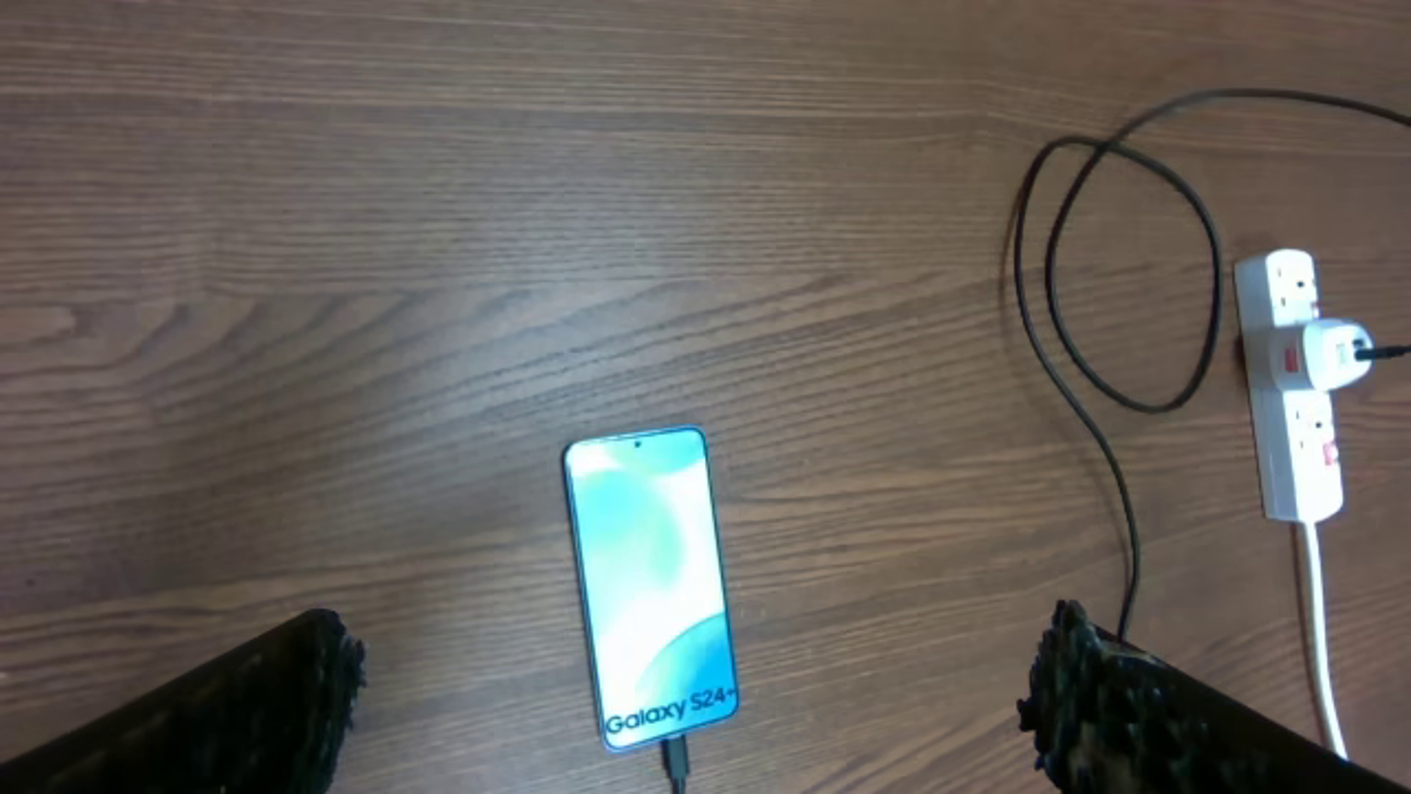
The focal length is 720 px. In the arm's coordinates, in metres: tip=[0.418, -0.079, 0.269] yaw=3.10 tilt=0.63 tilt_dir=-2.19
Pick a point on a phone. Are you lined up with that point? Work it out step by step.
Phone: at (640, 473)
Going straight down, the gripper lands at: (499, 498)
Offset right in the image ≈ 0.070 m
Offset up in the image ≈ 0.012 m
Image right, in the arm's axes = (cos(yaw), sin(yaw)) = (cos(3.10), sin(3.10)) = (-0.999, 0.042)
Image up, in the arm's axes = (-sin(yaw), cos(yaw)) = (-0.042, -0.999)
Move = offset right * image right + offset up * image up = 0.070 * (-0.999, 0.042) + 0.012 * (-0.042, -0.999) = (-0.070, -0.009) m
Target = tip + move = (0.418, -0.079) + (-0.070, -0.009) = (0.348, -0.088) m
Distance to move = sqrt((-0.070)^2 + (-0.009)^2) = 0.071 m
Lined up (within 0.02 m)? 0.071 >= 0.02, so no
